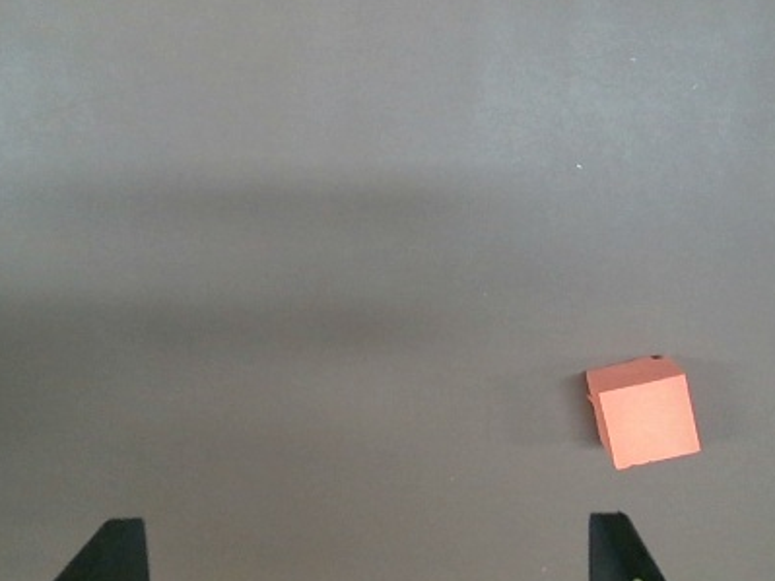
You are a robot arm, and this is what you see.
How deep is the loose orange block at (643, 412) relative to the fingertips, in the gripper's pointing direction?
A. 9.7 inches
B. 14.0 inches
B
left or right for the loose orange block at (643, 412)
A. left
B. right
B
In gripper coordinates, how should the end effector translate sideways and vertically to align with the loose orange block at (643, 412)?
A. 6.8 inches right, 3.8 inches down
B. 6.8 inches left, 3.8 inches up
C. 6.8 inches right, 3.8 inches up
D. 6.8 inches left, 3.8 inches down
A
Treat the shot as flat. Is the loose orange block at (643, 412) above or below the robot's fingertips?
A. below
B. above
B
